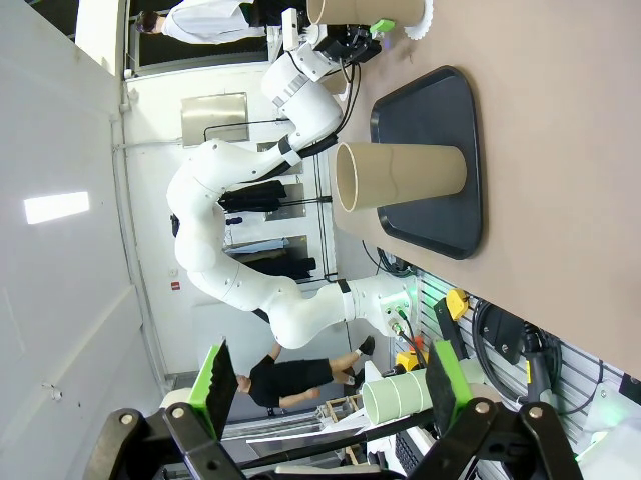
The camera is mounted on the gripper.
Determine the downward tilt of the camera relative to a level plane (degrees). About 12 deg
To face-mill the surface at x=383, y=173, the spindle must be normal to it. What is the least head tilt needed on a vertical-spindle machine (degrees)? About 84 deg
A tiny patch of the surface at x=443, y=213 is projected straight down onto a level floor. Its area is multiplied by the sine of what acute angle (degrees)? About 89 deg
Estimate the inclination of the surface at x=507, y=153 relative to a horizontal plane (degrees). About 0 deg
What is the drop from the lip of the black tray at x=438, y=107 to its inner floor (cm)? About 1.2 centimetres
